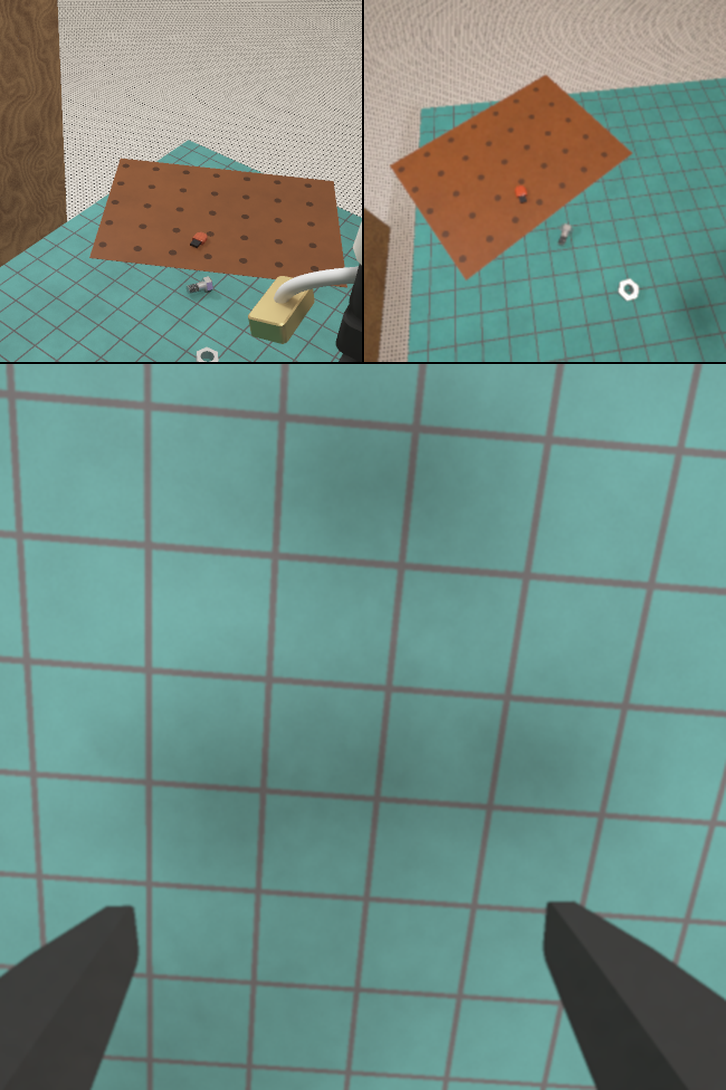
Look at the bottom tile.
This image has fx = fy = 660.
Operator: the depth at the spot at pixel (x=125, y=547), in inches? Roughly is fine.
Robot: 7 in
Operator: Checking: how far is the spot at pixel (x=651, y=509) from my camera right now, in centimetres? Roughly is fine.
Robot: 19 cm
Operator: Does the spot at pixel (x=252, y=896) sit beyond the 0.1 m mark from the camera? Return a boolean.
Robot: true
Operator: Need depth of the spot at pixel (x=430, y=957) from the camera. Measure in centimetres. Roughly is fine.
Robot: 23 cm
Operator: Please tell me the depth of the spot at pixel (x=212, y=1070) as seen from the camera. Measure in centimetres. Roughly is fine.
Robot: 25 cm
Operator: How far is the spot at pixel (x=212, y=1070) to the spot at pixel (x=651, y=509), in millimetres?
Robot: 244 mm
